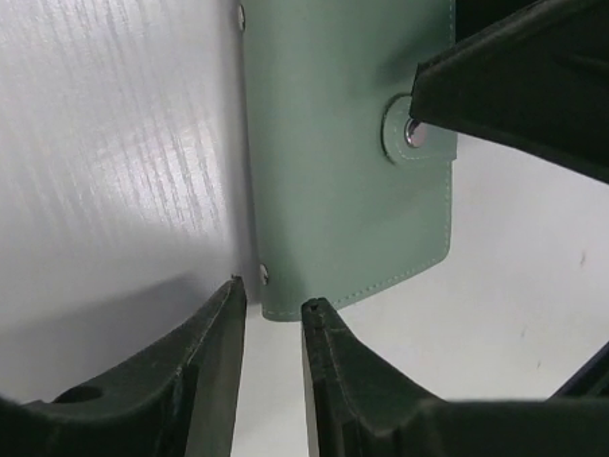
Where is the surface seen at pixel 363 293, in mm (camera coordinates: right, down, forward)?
(19, 21, 173)

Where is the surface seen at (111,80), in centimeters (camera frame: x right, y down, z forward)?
(-4.7, -3.6, 12.8)

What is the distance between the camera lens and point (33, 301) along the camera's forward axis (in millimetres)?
129

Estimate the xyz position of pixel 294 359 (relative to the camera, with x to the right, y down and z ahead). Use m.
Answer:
(-0.004, 0.047, 0.188)

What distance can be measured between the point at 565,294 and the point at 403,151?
19.9 cm

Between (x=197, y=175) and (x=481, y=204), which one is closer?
(x=197, y=175)

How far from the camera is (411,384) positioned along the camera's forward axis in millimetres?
85

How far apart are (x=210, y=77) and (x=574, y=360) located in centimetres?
30.9

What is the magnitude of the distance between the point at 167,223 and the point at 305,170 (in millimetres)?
41

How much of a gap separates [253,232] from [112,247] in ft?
0.14

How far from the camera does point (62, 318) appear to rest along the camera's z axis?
0.14 metres

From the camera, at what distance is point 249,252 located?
166mm

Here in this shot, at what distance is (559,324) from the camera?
315 millimetres

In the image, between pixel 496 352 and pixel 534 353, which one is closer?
pixel 496 352

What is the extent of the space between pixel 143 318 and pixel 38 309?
0.094ft

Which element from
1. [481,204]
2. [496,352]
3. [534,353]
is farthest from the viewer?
[534,353]

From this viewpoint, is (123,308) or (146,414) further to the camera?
(123,308)

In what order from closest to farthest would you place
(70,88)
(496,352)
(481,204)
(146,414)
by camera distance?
(146,414)
(70,88)
(481,204)
(496,352)

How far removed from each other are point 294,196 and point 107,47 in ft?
0.20

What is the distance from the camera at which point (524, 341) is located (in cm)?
29.3

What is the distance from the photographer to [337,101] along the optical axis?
14.8 centimetres

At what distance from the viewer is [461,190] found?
22.3cm

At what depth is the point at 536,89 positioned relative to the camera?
0.12 meters
